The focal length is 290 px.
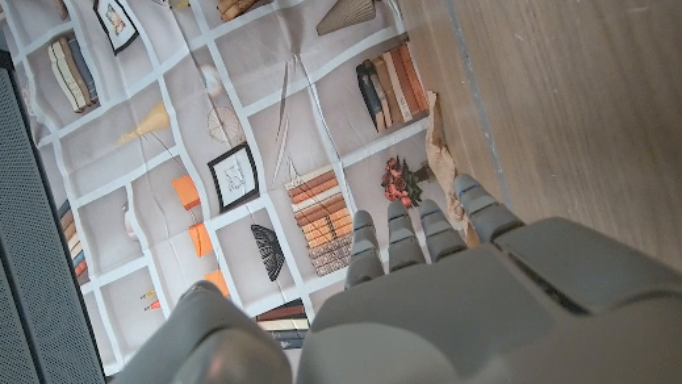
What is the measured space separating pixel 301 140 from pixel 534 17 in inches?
18.49

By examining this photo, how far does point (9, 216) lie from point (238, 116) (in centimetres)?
121.9

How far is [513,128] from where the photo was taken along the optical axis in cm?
22.0

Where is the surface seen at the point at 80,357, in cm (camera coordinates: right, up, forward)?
(-102.9, -60.2, 122.6)

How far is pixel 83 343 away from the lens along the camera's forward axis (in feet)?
4.09

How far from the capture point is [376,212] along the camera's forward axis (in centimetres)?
56.4

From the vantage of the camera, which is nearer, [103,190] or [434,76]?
[434,76]

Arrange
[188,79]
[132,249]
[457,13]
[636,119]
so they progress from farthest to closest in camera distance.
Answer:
[132,249] > [188,79] > [457,13] > [636,119]

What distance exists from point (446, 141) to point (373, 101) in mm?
160

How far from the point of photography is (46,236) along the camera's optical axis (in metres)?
1.27

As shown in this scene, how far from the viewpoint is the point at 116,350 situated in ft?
2.24

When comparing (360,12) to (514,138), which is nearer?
(514,138)

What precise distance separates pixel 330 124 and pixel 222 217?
0.29m

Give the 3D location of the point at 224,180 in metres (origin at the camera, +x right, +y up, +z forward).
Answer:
(-0.243, 0.022, 0.628)

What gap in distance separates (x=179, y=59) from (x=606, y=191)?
0.70m

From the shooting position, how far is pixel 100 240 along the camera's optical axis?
68.6 cm

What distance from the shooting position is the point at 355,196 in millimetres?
570

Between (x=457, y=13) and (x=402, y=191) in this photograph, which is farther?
(x=402, y=191)

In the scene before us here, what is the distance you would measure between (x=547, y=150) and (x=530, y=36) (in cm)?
6.5

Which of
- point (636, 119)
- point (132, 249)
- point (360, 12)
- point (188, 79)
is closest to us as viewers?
point (636, 119)

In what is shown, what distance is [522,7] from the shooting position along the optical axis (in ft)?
0.53

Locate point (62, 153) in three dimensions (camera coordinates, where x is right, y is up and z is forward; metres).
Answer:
(-0.637, 0.082, 0.710)

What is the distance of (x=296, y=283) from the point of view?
596 millimetres
